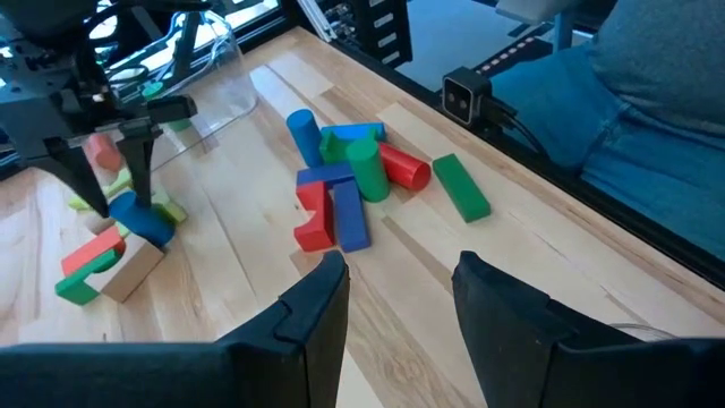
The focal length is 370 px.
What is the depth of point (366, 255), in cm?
32.9
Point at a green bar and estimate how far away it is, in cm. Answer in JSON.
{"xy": [471, 204], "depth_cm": 32.1}
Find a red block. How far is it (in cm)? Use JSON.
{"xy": [315, 232], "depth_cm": 32.5}
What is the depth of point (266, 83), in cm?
56.2
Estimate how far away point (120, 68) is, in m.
0.592
